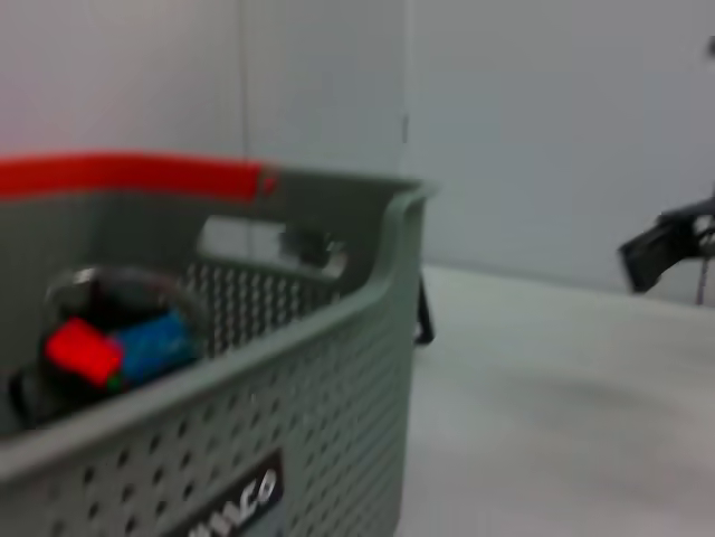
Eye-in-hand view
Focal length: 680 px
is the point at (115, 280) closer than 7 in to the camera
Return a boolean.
False

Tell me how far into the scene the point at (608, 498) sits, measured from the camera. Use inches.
16.1 in.

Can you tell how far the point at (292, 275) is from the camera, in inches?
16.3 in.

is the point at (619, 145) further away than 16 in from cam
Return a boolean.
True

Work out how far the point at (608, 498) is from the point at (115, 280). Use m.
0.310 m.

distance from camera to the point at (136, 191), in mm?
448 mm.

